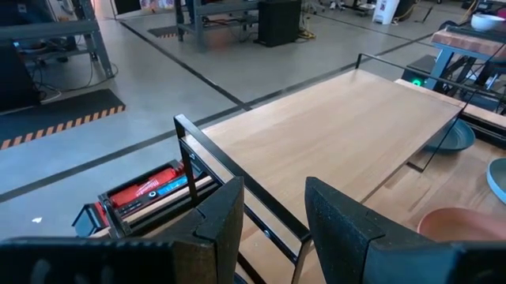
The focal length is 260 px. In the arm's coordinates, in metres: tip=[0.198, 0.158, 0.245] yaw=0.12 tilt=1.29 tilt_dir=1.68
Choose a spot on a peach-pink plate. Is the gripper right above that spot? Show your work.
Peach-pink plate: at (451, 224)
Spot straight below the gripper: below the picture
Offset right in the picture ≈ 0.317 m
Offset up in the picture ≈ 0.179 m
Picture right, in the arm's axes = (cos(yaw), sin(yaw)) = (cos(0.12), sin(0.12)) = (0.993, 0.120)
Picture up, in the arm's axes = (-sin(yaw), cos(yaw)) = (-0.120, 0.993)
Move = offset right × picture right + offset up × picture up = 0.317 × (0.993, 0.120) + 0.179 × (-0.120, 0.993) = (0.293, 0.216) m
Goal = tip + move = (0.198, 0.158) + (0.293, 0.216) = (0.491, 0.374) m
Length of the move = √(0.293² + 0.216²) = 0.364 m
Lined up (within 0.02 m)? 0.364 ≥ 0.02, so no
